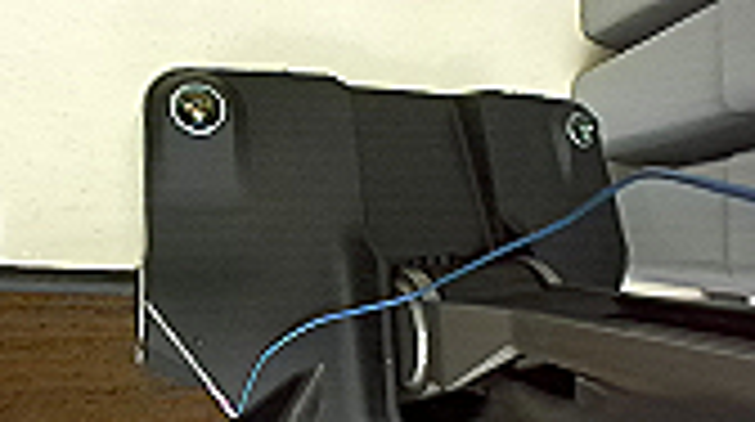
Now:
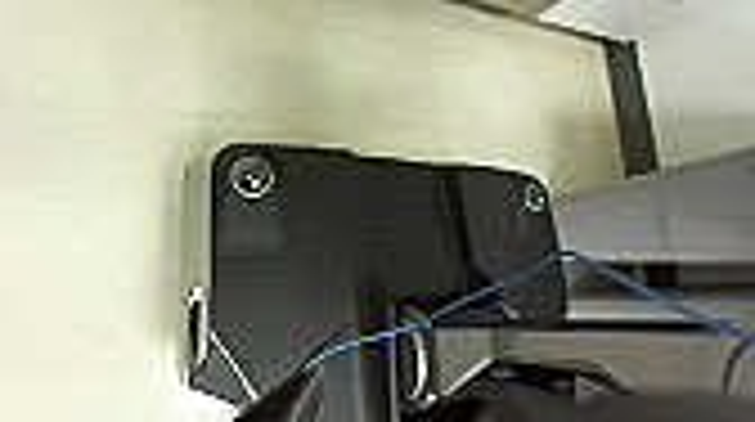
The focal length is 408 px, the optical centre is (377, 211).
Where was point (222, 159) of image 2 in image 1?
[159, 88]
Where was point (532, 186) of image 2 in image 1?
[578, 114]
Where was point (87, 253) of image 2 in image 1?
[49, 217]
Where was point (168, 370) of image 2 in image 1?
hidden
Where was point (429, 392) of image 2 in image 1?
[430, 384]
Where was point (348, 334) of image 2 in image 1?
[330, 306]
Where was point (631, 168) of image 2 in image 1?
hidden
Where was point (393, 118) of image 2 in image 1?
[404, 51]
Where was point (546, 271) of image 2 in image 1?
[594, 217]
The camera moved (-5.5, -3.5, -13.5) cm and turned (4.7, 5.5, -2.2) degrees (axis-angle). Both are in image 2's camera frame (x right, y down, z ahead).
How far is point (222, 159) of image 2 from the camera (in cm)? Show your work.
Match in image 1: (159, 88)
Lens distortion: small
Without the rotation = (159, 88) rotated by (-4.7, -5.5, 2.2) degrees = (116, 109)
Disparity in x = 116 - 222 = -106 px
Pixels from centre = 116 - 377 = -261 px
Depth = (focal length × move right - pixels from centre × move ahead) / disparity = (408 × (-5.5) - (-261) × (-13.5)) / (-106) = (-2244 - 3523.5) / (-106) = -5767.5 / (-106) = 54.4 cm
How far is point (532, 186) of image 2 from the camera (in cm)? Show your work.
Match in image 1: (578, 114)
Lens distortion: small
Without the rotation = (578, 114) rotated by (-4.7, -5.5, 2.2) degrees = (532, 159)
Disparity in y = 159 - 186 = -27 px
Pixels from centre = 159 - 211 = -52 px
Depth = (focal length × move down - pixels from centre × move ahead) / disparity = (408 × (-3.5) - (-52) × (-13.5)) / (-27) = (-1428 - 702) / (-27) = -2130 / (-27) = 78.9 cm
